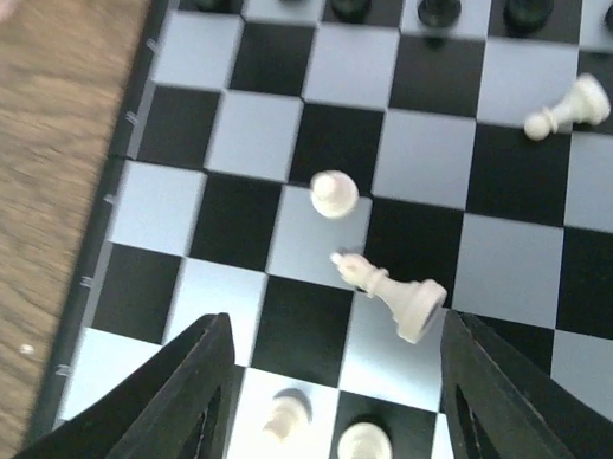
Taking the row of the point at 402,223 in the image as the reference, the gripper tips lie below it.
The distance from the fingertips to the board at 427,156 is 8 centimeters.
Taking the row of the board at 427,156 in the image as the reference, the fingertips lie below it.
